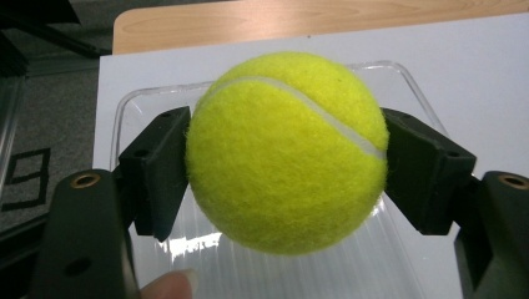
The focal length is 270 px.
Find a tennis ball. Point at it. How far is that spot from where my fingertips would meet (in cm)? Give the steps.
Where the fingertips would meet: at (276, 137), depth ≈ 10.8 cm
Tennis ball: at (285, 152), depth ≈ 7.8 cm
Ahead = object depth − fingertip depth = 7.8 − 10.8 = -3.0 cm
Right of the fingertips ≈ 0.1 cm
Down from the fingertips ≈ 0.6 cm
Straight-line distance = √(ahead² + right² + down²) = √((-3.0)² + 0.1² + 0.6²) = 3.1 cm
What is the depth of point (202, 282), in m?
0.161
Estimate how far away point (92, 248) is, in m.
0.053
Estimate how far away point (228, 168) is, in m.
0.083
